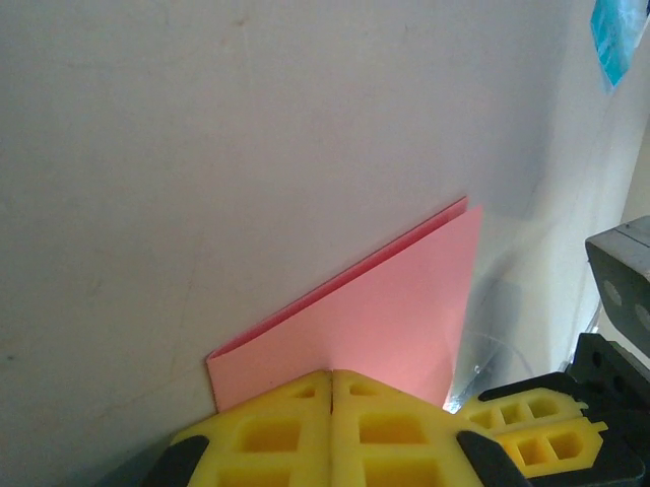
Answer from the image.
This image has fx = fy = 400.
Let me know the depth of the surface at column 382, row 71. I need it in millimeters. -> 82 millimetres
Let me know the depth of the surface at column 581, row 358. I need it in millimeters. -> 180 millimetres
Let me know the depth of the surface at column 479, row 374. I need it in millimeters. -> 196 millimetres
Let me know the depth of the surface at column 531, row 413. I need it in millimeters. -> 155 millimetres
